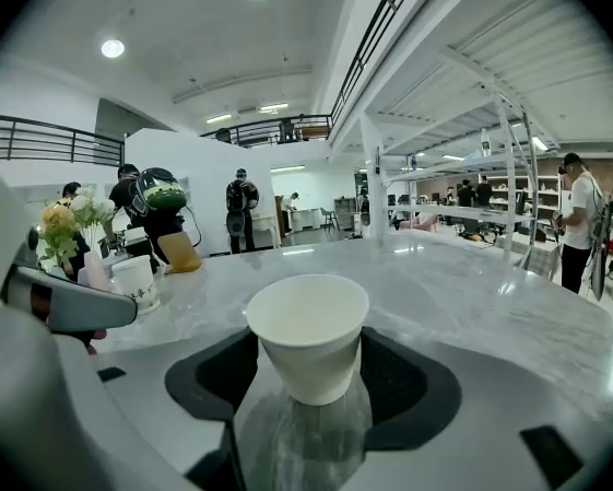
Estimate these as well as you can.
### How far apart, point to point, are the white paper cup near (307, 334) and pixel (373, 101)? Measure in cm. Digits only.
305

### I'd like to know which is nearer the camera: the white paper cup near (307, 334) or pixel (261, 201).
white paper cup near (307, 334)

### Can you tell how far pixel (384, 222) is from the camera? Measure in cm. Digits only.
262

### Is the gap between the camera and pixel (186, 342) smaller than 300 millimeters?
Yes

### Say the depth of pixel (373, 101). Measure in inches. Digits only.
76

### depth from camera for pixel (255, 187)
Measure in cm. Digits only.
321

